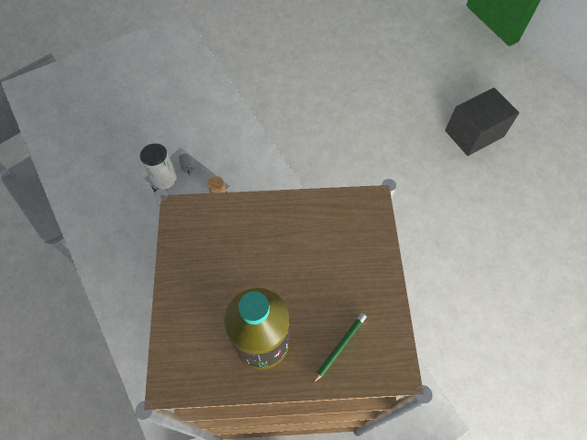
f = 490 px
<question>From where this photo was taken, how far away is the can @ x=158, y=166?</question>
<answer>47.1 inches.</answer>
<question>From where this photo was taken, how far away is point x=17, y=357?</question>
<answer>84.0 inches.</answer>
<question>From where this photo was taken, how far away is the plug @ x=185, y=163?</question>
<answer>51.1 inches.</answer>
<question>From where this photo was taken, how far away is the pen @ x=339, y=346?</question>
<answer>24.0 inches.</answer>
<question>From where this photo was taken, how far away is the bottle @ x=258, y=327?</question>
<answer>19.6 inches.</answer>
<question>From where this photo was taken, how far away is point x=341, y=430?</question>
<answer>46.5 inches.</answer>
<question>What depth does the camera see point x=329, y=431 at?</question>
<answer>46.5 inches.</answer>
<question>How far from the camera would you say point x=140, y=185 is?</question>
<answer>58.9 inches.</answer>
